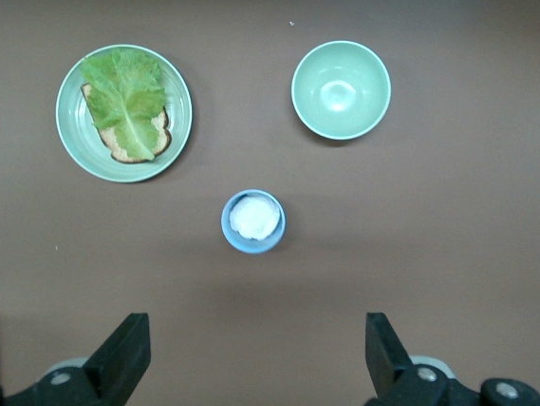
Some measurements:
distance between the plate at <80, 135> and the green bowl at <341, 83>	15.6 in
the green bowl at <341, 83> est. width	5.3 in
